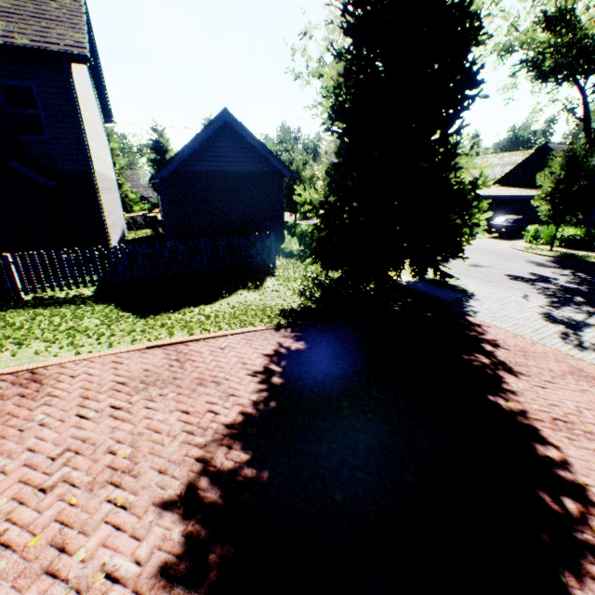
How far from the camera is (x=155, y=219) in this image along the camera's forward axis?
25141 mm

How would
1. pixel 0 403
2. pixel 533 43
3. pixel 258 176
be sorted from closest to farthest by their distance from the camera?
pixel 0 403
pixel 258 176
pixel 533 43

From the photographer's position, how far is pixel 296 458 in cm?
396

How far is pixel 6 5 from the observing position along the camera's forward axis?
10055mm

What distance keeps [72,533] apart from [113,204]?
15956 mm

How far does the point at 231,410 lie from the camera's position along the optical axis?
4781 millimetres

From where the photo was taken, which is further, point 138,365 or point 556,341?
point 556,341

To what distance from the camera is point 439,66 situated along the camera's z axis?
8.23 m

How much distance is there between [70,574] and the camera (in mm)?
2633

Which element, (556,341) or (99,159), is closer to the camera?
(556,341)

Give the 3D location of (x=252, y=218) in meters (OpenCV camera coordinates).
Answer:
(-2.12, -3.70, 14.02)

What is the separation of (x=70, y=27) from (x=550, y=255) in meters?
25.8

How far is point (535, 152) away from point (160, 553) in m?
39.5

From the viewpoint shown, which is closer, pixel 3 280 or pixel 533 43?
pixel 3 280

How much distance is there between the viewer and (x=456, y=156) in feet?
28.7

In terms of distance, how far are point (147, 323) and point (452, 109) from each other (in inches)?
399

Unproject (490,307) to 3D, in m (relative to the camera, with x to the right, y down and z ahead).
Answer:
(7.08, 0.36, 10.92)

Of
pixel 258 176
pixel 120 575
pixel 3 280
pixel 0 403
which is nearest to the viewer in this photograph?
pixel 120 575

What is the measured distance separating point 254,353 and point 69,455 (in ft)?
11.4

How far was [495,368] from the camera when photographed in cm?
683

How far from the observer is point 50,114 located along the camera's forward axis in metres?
9.96

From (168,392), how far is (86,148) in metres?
10.2

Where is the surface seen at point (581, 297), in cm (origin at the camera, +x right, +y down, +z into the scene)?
(1128, -2, 1181)
